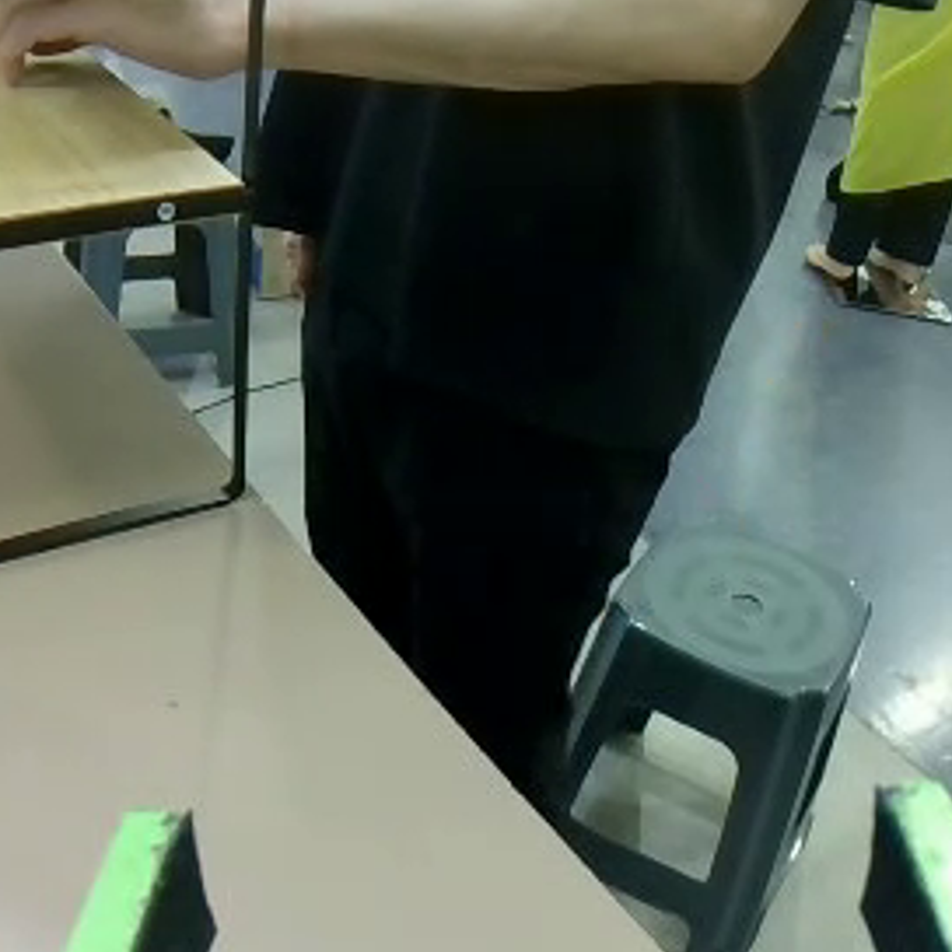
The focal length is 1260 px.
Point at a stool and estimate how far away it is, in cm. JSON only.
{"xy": [733, 642], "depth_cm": 125.8}
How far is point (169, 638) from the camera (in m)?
0.513
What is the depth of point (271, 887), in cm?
41.5
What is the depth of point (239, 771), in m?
0.459
